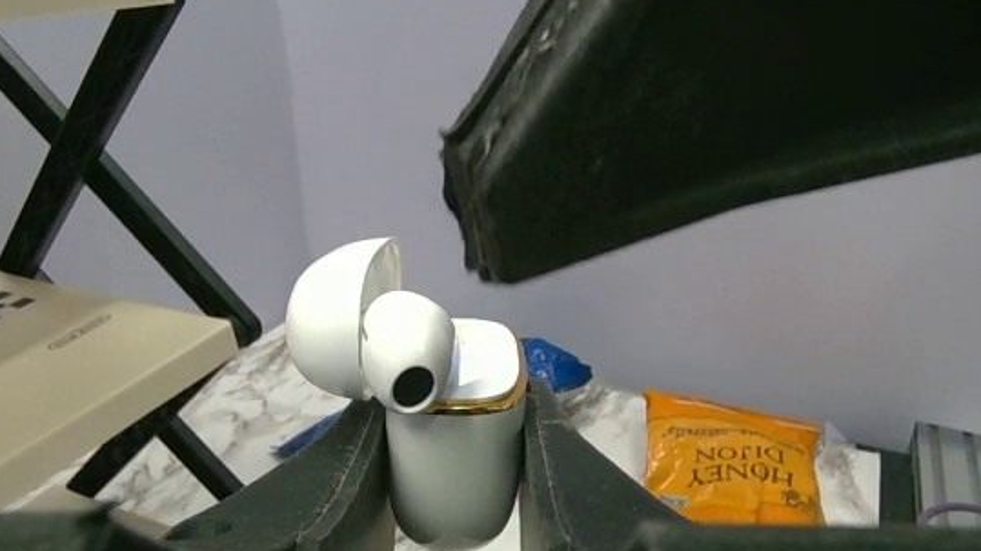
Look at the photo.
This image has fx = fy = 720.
Give me the depth of the white capsule-shaped plastic charging case at column 448, row 379. Answer in a sentence. -> From the lens, the white capsule-shaped plastic charging case at column 448, row 379 is about 11 cm away.
Let me know the depth of the pale earbud at column 408, row 353. Answer in a sentence. -> The distance between the camera and the pale earbud at column 408, row 353 comes out to 10 cm.
